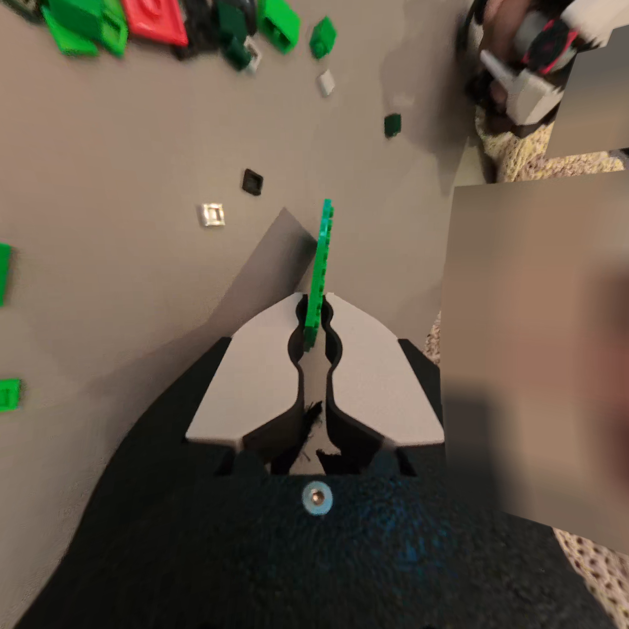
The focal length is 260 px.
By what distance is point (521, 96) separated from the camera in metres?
0.16

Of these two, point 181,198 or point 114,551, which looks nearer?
point 114,551

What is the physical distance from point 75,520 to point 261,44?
0.19 meters

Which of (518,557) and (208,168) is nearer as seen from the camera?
(518,557)

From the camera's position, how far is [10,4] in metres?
0.06

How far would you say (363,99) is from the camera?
0.16 meters

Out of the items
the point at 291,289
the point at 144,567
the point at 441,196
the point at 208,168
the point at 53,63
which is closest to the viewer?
the point at 144,567

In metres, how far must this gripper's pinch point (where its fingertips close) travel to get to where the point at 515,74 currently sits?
0.21

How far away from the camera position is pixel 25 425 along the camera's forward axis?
0.08 metres

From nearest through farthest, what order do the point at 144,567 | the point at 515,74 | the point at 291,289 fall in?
the point at 144,567, the point at 291,289, the point at 515,74

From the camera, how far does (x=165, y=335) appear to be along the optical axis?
0.10m

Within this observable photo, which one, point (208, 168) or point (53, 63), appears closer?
point (53, 63)

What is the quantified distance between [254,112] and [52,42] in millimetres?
61

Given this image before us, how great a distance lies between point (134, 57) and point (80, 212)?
50 mm

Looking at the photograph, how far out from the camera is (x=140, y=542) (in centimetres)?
4.4

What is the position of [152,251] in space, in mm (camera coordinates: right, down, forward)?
(-56, -22, 92)

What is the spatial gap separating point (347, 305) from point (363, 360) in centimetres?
3.4

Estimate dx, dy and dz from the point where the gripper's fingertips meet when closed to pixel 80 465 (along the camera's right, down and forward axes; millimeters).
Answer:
(-77, 59, -57)

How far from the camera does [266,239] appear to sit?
12.5cm

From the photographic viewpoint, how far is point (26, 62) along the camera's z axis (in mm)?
65

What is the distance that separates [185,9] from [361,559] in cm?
15.4

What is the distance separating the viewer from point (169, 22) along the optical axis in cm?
8.0

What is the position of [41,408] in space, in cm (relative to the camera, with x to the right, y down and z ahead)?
(-8.0, 2.8, 7.8)

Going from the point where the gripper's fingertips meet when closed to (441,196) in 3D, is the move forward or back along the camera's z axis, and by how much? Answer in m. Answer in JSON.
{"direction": "forward", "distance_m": 0.120}

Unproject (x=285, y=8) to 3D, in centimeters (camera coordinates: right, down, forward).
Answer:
(-1.1, -12.0, 10.3)

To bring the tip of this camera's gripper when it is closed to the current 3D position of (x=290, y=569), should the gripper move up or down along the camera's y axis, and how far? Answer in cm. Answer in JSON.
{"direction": "down", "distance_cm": 4.9}

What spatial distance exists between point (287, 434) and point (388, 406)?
0.093 ft
